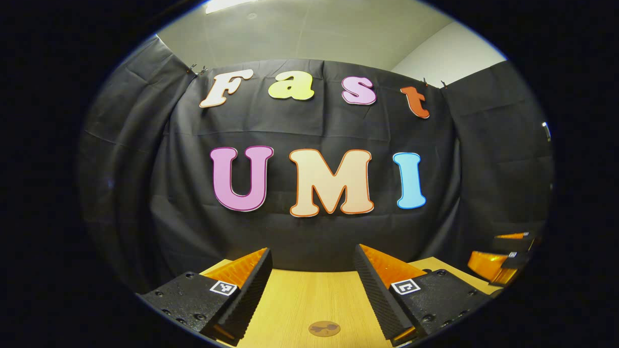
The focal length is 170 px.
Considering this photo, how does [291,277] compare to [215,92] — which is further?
[215,92]

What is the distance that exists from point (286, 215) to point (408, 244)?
591 millimetres

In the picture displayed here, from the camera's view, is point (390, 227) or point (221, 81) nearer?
point (390, 227)

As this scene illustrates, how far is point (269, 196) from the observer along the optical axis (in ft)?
2.10

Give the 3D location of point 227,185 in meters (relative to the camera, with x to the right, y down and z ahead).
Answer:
(-0.359, 0.057, 0.640)

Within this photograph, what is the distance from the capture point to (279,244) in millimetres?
635

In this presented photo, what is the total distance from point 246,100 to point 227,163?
368mm

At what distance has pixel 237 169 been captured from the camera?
651mm

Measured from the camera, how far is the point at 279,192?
0.64 m

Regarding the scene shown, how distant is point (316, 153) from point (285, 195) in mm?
231

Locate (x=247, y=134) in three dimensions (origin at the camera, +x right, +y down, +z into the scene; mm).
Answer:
(-276, -199, 665)

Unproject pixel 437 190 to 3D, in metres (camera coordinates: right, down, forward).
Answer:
(0.618, 0.089, 0.599)

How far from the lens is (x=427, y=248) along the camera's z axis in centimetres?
58.5

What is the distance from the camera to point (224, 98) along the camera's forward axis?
689 millimetres

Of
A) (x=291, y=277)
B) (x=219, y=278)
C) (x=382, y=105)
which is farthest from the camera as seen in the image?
(x=382, y=105)

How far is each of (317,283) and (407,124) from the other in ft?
3.00

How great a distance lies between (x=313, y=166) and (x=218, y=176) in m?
0.43

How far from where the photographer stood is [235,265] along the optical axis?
0.308ft

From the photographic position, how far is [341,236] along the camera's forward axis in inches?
24.55

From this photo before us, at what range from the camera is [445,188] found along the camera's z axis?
0.60m

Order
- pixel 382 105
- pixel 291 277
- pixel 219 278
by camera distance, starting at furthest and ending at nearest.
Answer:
pixel 382 105 > pixel 291 277 > pixel 219 278

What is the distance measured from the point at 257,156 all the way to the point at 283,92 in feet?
1.30

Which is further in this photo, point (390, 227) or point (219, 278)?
point (390, 227)
